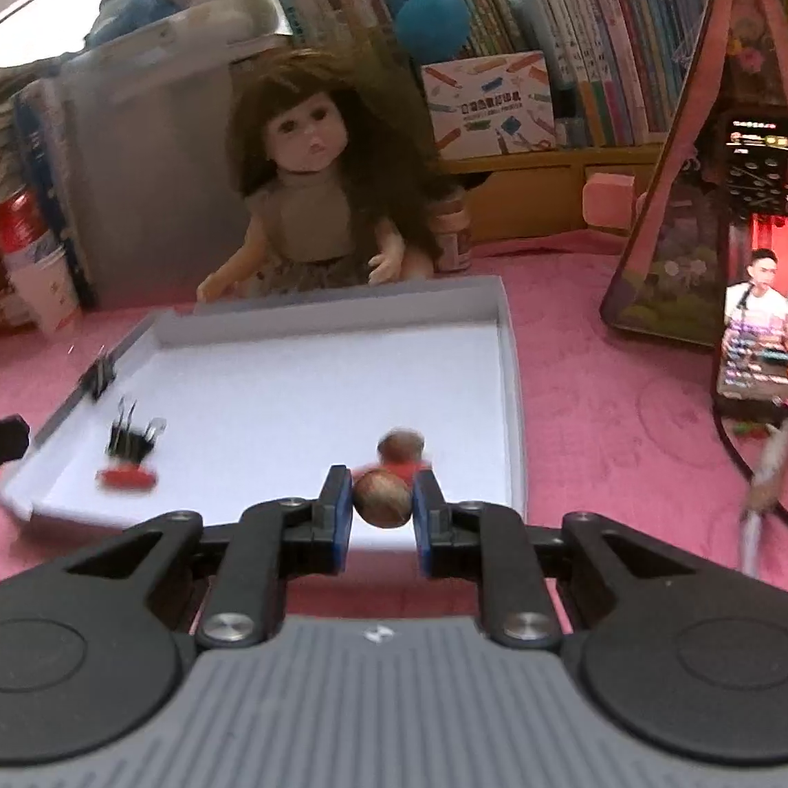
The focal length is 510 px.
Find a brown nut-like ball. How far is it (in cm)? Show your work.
Pixel: (380, 494)
Opposite edges: (382, 469), (382, 527)
Apparent size = 527 - 469 = 58 px
True size ≈ 1.6 cm
Depth = focal length × true size / apparent size = 510 × 1.6 / 58 = 14.1 cm
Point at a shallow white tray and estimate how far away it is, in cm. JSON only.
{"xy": [277, 391], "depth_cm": 33.9}
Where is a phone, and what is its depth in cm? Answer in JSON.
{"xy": [785, 227], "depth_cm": 19.8}
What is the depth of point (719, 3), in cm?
17.8
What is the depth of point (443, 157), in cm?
45.4
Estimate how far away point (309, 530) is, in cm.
9.5
